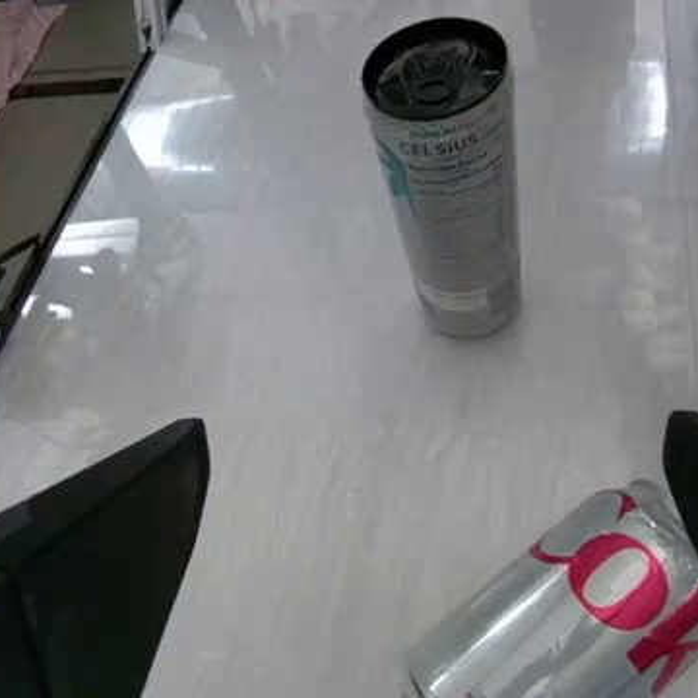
If the tipped can at x=582, y=602 were moved to the other side of the tall can at x=448, y=175, which way would it travel in the picture, right or left?
A: right B: left
Answer:
B
Suppose the robot is aiming for the tipped can at x=582, y=602 but is positioned above the tall can at x=448, y=175 by mistake. To fix this, should it move left or right?
A: left B: right
Answer:
B
